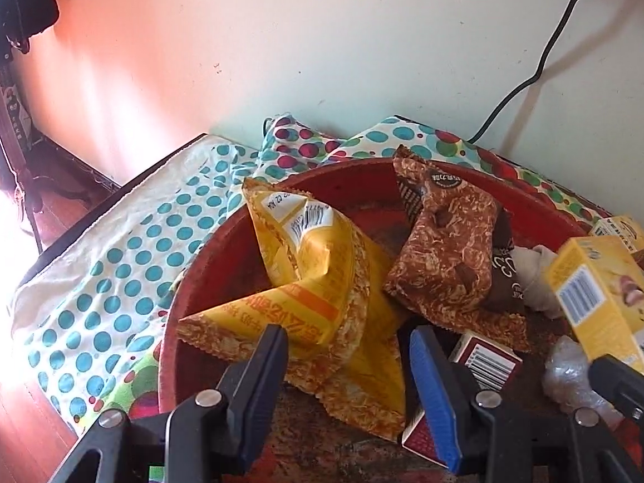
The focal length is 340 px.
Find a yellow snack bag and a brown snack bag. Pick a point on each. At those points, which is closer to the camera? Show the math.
Yellow snack bag: at (327, 272), depth ≈ 13.4 cm
Brown snack bag: at (453, 272), depth ≈ 16.5 cm
Depths: 13.4 < 16.5
Closer to the camera: yellow snack bag
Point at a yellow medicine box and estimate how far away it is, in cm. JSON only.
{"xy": [614, 312], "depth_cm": 11.9}
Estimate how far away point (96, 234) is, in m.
0.399
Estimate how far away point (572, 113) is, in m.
0.319
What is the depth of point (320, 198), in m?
0.249
